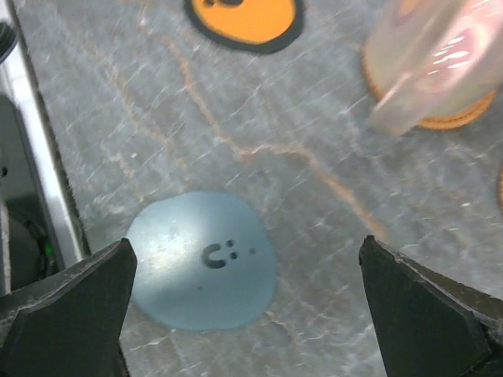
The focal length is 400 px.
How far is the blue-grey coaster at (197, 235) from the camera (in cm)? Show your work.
Actual span ≈ 8.0 cm
Edges: (197, 191), (207, 330)
Apparent span = √((207 − 197)² + (330 − 191)²) = 139 px
Distance from the camera = focal length × actual span / apparent span = 400 × 8.0 / 139 = 23.0 cm
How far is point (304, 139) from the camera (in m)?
0.261
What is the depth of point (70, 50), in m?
0.258
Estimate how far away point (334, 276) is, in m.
0.241
